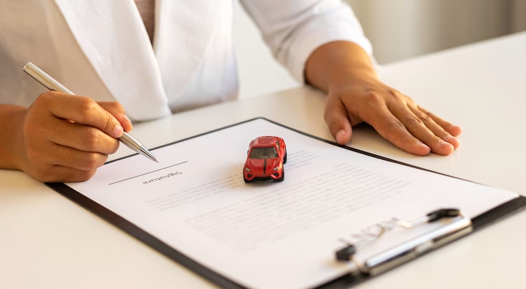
The silver pen length? (in cm) Just the number.
Answer: 14.5
Please compute the straight-line distance between the clipboard clip at [410, 246] and the silver pen at [63, 89]. (in cm) Just the number.
Answer: 34.4
